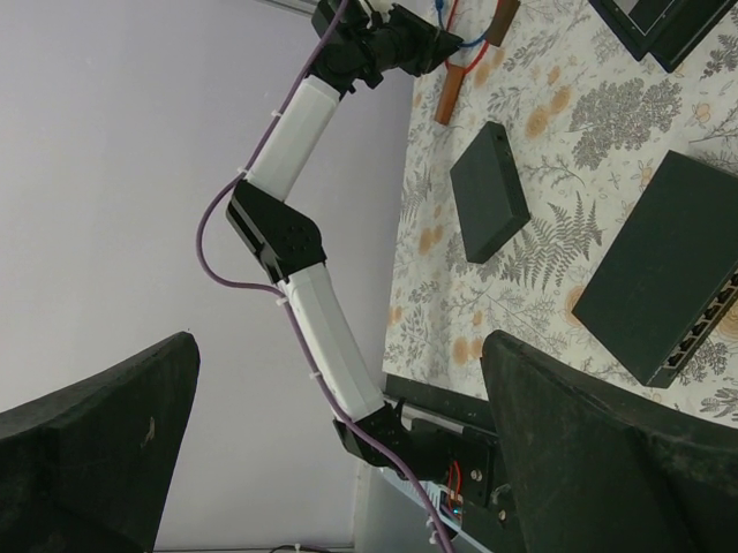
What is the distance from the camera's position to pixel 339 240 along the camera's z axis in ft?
3.13

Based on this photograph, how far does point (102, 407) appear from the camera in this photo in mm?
89

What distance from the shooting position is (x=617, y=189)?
475 mm

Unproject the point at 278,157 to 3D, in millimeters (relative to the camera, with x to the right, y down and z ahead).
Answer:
(-112, -146, 608)

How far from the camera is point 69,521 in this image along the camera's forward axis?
0.256 feet

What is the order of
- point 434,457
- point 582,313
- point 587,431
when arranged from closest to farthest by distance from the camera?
1. point 587,431
2. point 582,313
3. point 434,457

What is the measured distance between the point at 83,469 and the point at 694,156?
1.533 ft

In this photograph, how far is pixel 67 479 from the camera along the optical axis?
7.7 cm

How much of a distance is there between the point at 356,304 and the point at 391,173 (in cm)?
27.3

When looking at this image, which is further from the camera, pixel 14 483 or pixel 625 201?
pixel 625 201

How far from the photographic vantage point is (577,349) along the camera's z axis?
490 mm

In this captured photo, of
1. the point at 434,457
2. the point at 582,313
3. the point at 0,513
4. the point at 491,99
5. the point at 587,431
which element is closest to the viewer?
the point at 0,513

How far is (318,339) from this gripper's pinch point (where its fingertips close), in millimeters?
457

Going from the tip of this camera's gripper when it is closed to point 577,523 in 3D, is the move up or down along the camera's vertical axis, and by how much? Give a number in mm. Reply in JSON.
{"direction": "down", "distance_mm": 25}

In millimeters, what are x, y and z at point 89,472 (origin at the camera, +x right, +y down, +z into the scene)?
(-49, 34, 84)

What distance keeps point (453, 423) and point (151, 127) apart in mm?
695

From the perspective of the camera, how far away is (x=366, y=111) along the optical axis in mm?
998

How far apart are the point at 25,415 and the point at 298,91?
1.997 feet

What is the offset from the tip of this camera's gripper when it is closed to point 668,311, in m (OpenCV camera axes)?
(0.231, 0.006, 0.232)

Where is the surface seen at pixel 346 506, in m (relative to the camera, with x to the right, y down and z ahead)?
(-0.043, 0.428, 0.919)

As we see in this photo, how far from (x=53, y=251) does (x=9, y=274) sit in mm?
73

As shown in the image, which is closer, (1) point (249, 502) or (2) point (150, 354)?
(2) point (150, 354)

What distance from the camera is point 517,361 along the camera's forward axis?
12.3 cm

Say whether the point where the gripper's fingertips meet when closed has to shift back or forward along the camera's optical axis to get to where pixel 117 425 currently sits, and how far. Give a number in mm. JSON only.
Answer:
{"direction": "back", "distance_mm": 55}

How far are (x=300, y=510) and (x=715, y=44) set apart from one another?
87.2cm

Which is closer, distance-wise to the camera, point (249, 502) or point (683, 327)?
point (683, 327)

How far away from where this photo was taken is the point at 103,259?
0.81 m
